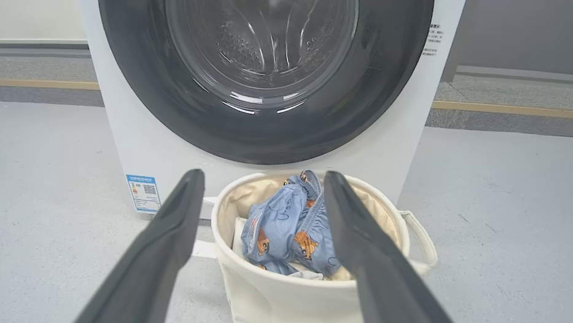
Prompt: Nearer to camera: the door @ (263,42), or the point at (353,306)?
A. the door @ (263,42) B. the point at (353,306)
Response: B.

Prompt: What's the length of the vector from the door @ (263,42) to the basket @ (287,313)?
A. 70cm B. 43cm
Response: B.

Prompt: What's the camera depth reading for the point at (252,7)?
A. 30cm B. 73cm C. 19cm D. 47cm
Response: D.

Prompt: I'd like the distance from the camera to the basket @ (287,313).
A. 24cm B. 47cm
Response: B.

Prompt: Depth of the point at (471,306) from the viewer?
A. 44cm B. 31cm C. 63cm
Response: C.

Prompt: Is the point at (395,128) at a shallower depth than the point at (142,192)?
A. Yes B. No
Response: A.

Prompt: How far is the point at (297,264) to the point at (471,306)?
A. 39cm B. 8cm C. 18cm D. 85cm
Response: A.

